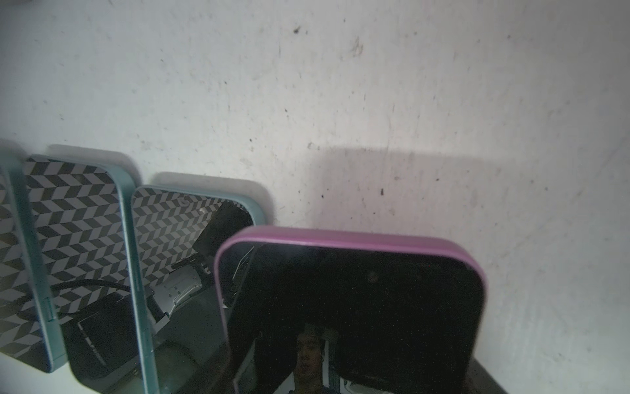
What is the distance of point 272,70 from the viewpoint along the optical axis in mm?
88

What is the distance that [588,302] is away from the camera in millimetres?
78

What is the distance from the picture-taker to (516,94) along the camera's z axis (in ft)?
0.24

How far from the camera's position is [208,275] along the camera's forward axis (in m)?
0.11

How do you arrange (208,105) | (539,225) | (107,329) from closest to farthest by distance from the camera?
(539,225) → (208,105) → (107,329)

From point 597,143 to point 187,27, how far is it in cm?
15.7

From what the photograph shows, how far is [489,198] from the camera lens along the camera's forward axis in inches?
3.11

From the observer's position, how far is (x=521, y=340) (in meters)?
0.09

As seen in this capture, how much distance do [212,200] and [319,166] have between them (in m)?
0.05

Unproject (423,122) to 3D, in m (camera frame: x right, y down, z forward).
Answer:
(0.031, -0.029, 0.079)

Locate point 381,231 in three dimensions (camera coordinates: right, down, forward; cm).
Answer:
(1.8, 0.9, 9.0)

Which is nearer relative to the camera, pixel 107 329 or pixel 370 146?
pixel 370 146

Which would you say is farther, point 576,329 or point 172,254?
point 172,254

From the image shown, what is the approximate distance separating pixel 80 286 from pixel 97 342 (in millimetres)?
35

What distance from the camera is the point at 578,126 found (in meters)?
0.07

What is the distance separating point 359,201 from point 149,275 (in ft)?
0.39

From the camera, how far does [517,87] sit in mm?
71

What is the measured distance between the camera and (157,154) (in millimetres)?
109

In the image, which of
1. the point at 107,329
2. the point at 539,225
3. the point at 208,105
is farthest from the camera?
the point at 107,329

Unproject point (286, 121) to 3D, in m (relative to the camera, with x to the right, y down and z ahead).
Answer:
(-0.021, -0.033, 0.090)

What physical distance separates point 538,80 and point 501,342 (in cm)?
9.1

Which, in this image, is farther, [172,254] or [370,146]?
[172,254]

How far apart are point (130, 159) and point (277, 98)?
0.288 feet
